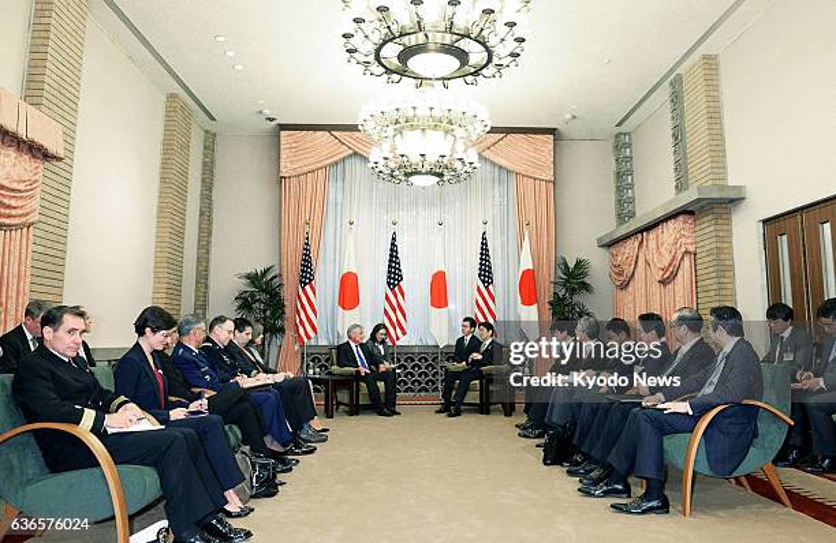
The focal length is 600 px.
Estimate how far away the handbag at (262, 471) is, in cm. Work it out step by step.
Endpoints: (243, 449), (255, 498)
Physical span ≈ 36.9 cm
Span in pixels = √((255 - 243)² + (498 - 449)²) = 50 px
Distance = focal length · physical span / span in pixels = 600 · 36.9 / 50 = 442.8 cm
